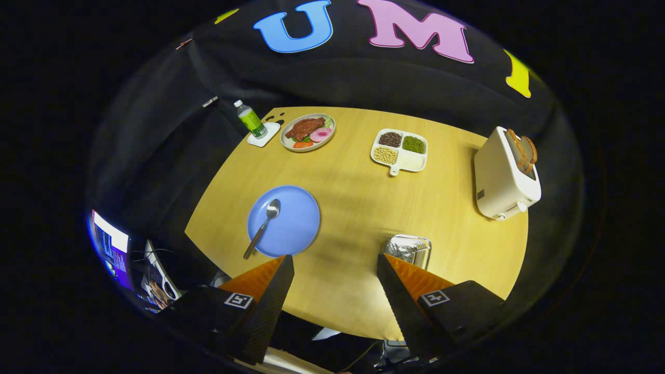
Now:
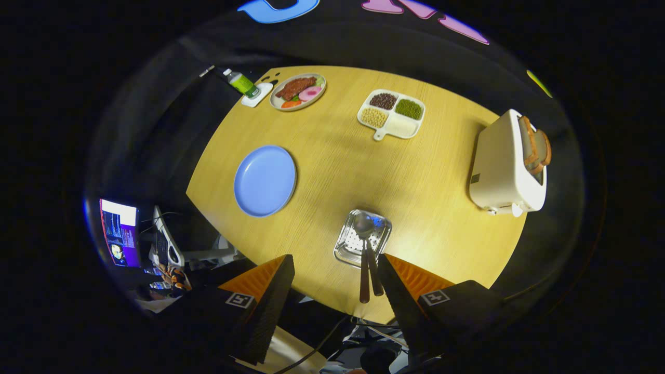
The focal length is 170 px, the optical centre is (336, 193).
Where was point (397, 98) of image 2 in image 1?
[401, 136]
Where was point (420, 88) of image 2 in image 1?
[418, 124]
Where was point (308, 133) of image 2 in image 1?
[324, 173]
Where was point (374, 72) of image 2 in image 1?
[376, 112]
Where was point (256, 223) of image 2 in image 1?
hidden
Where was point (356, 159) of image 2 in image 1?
[376, 195]
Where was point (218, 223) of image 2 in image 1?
[225, 265]
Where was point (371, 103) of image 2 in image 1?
[380, 142]
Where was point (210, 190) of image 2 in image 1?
[216, 231]
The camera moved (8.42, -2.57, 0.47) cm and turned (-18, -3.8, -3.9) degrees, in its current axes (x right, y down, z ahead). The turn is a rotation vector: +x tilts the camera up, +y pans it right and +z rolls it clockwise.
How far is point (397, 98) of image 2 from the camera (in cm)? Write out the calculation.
Same point in image 1: (401, 136)
Lens distortion: too large to triangulate
Estimated depth ≈ 38.7 cm
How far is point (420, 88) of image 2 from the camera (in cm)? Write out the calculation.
Same point in image 1: (418, 124)
Lens distortion: too large to triangulate
Estimated depth ≈ 38.4 cm
